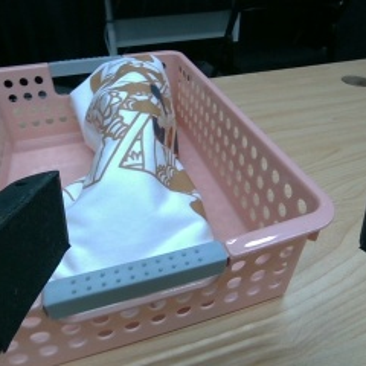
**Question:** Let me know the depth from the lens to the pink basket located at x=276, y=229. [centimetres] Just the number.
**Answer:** 15.9

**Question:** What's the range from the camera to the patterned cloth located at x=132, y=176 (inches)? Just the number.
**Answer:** 8.6

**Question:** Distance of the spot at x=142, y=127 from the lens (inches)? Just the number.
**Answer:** 9.5

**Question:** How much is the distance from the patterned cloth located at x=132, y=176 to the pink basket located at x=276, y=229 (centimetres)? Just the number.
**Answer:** 10.3

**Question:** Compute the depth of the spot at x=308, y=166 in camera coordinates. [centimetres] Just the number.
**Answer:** 34.0

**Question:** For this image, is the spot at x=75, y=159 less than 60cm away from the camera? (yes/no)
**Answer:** Yes

